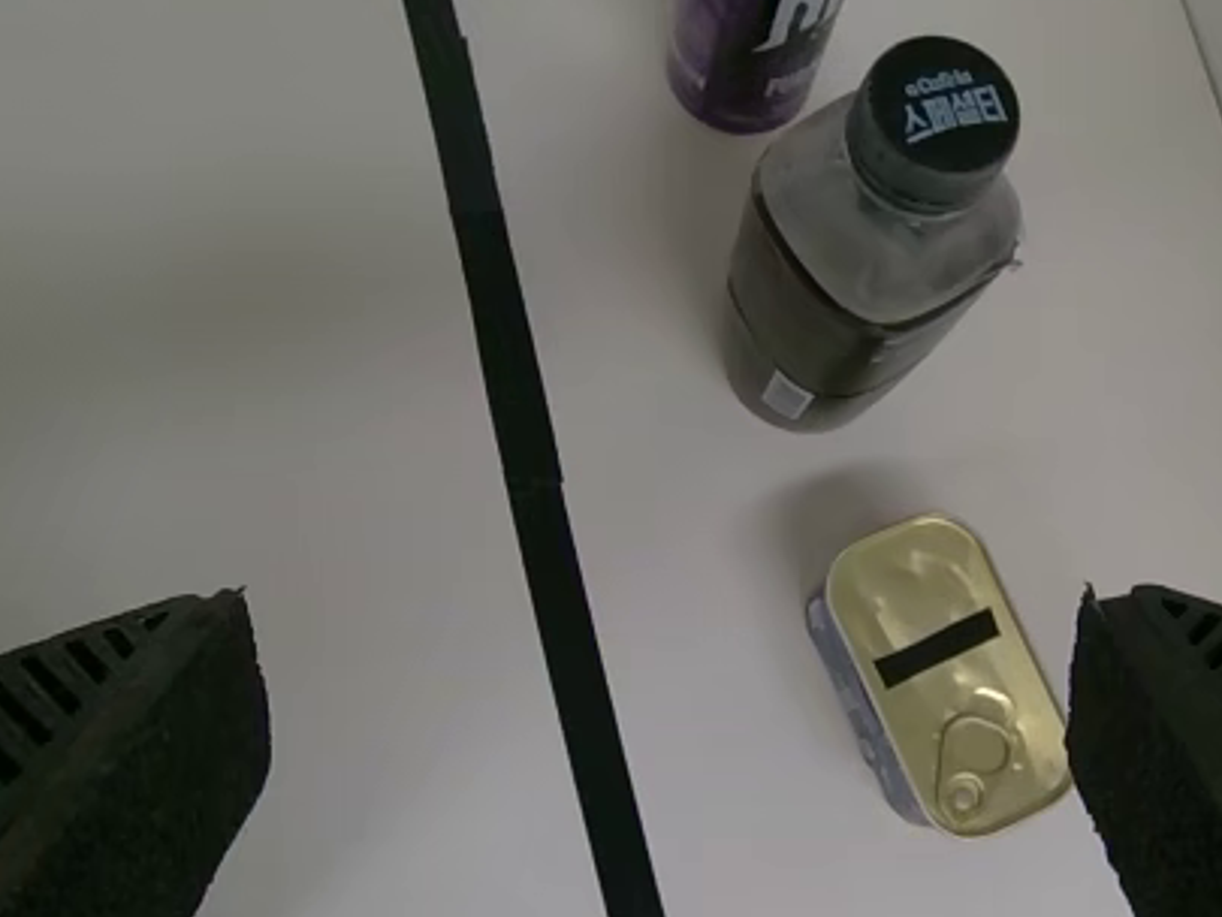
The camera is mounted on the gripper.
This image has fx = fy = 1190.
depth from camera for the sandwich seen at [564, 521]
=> No sandwich in this image
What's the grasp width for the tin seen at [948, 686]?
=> Approx. 2.4 inches
